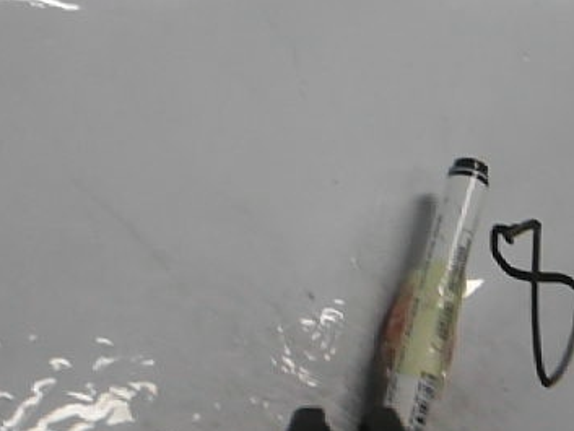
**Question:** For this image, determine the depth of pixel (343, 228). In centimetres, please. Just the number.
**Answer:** 27.9

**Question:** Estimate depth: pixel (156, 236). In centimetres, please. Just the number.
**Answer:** 24.1

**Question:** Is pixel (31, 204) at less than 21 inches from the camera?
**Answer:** Yes

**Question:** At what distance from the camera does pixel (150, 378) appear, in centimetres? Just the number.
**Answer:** 23.4

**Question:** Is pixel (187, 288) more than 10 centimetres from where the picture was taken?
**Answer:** Yes

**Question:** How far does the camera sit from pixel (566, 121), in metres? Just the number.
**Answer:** 0.351

